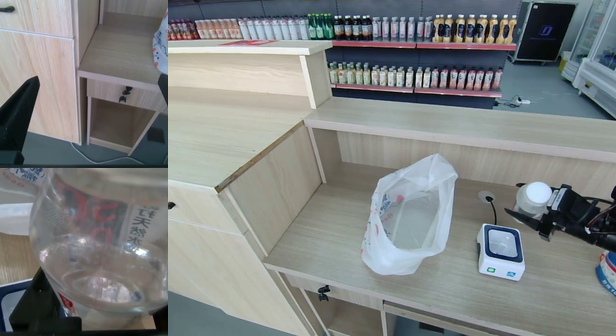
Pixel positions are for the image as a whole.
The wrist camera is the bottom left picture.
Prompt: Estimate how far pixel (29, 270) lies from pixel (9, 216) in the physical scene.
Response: ~114 millimeters.

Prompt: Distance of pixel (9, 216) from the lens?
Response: ~249 millimeters.

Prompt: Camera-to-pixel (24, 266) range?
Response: ~309 millimeters.

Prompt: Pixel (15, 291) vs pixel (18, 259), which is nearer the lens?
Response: Pixel (15, 291).

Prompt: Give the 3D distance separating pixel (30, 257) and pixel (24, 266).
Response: ~26 millimeters.

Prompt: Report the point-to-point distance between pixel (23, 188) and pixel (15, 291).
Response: ~287 millimeters.

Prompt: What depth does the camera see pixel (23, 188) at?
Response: ~395 millimeters.

